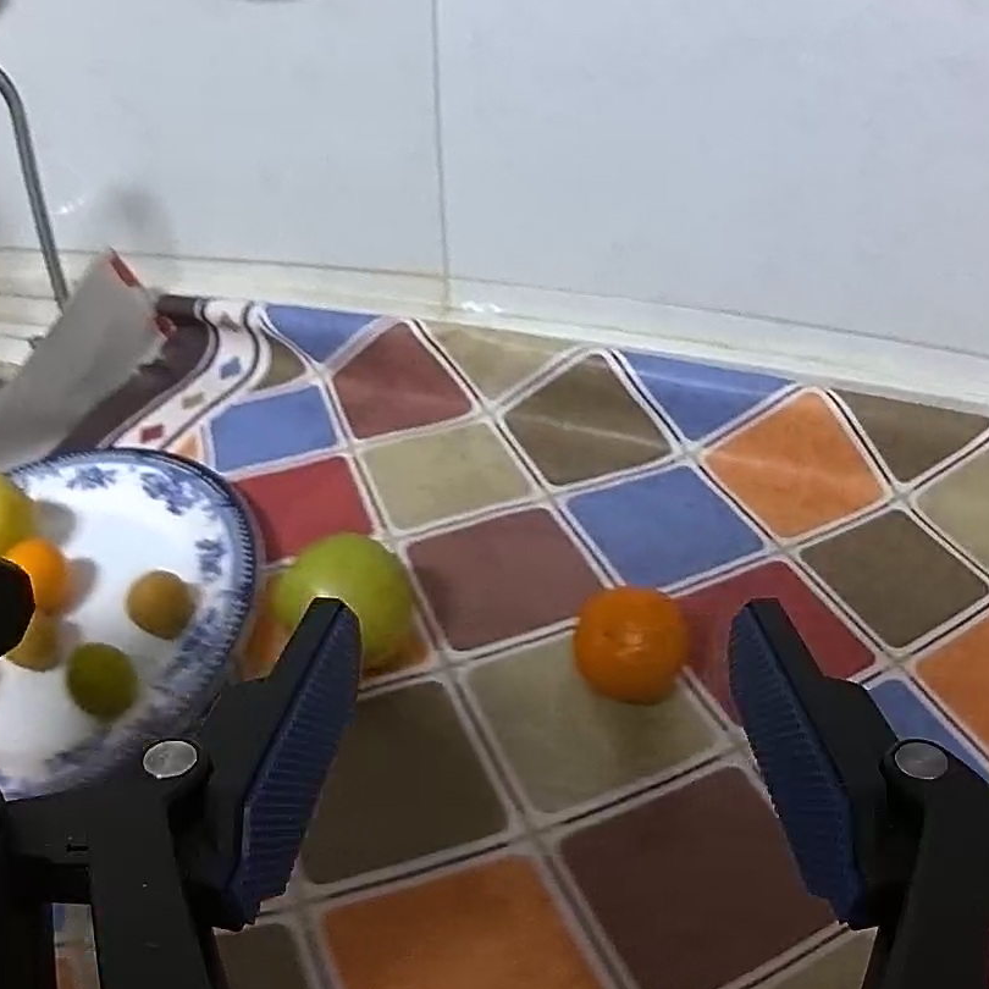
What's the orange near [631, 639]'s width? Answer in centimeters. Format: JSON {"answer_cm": 3.8}
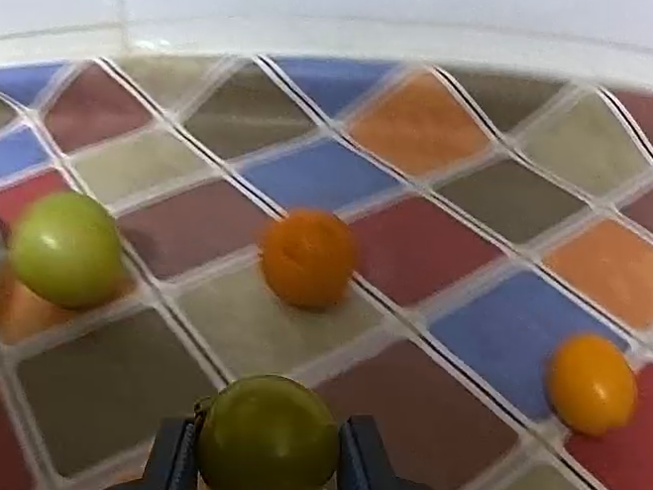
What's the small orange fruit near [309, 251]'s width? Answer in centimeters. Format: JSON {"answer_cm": 3.9}
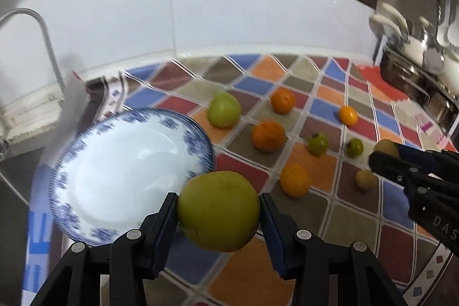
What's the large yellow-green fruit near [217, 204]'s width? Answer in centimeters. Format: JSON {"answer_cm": 4.6}
